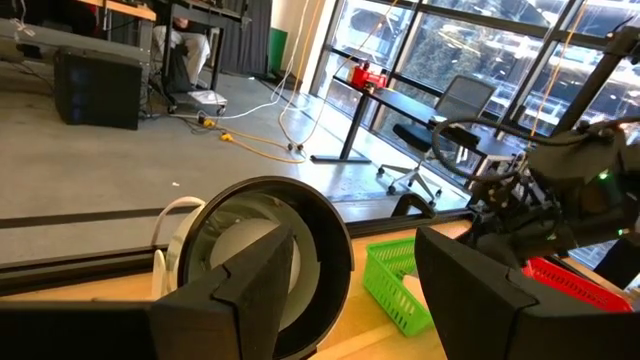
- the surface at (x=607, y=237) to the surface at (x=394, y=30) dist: 422.1 cm
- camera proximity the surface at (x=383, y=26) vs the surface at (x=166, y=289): The surface at (x=166, y=289)
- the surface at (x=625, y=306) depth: 48.8 cm
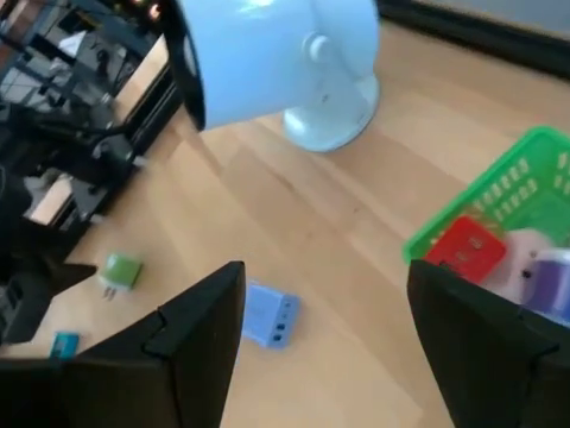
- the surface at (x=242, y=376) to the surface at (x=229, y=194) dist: 19.1 cm
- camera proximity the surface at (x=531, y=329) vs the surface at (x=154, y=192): The surface at (x=531, y=329)
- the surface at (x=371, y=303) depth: 29.8 cm
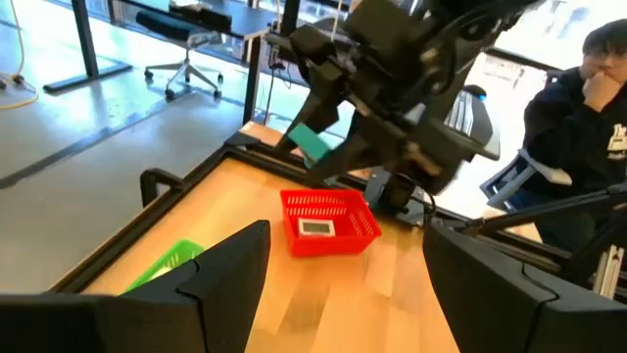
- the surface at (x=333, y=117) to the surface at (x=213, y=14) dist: 167.0 cm
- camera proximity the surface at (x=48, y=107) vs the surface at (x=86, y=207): The surface at (x=86, y=207)
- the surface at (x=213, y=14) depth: 165.0 cm
